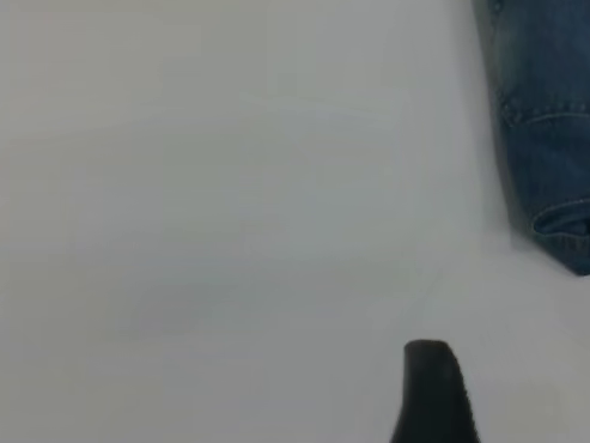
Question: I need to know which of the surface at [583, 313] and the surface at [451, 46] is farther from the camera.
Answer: The farther one is the surface at [451, 46].

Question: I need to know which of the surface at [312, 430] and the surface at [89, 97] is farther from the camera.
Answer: The farther one is the surface at [89, 97].

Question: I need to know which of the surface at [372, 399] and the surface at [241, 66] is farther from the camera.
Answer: The farther one is the surface at [241, 66].

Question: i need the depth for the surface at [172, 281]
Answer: Approximately 0.427 metres.

